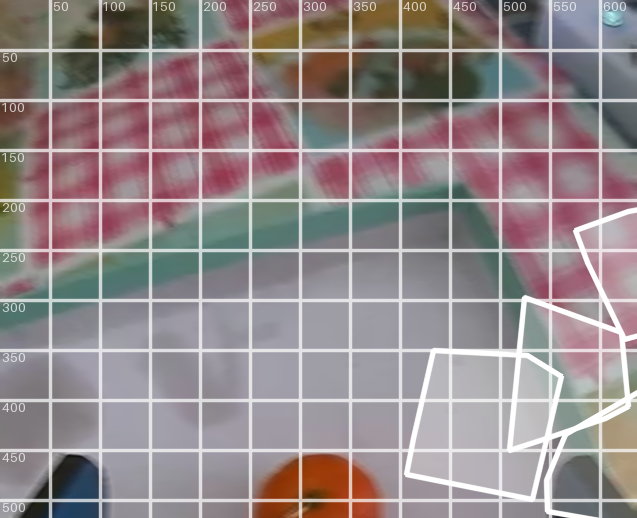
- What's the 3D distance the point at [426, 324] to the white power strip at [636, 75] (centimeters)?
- approx. 15.6 cm
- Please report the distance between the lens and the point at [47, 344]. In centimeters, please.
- approx. 20.9 cm
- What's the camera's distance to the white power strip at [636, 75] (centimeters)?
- approx. 23.6 cm
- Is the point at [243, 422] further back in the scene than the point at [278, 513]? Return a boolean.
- true
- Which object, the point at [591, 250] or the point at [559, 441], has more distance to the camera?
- the point at [591, 250]
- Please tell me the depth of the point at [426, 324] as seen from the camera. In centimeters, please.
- approx. 20.2 cm
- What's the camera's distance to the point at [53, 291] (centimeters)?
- approx. 19.4 cm
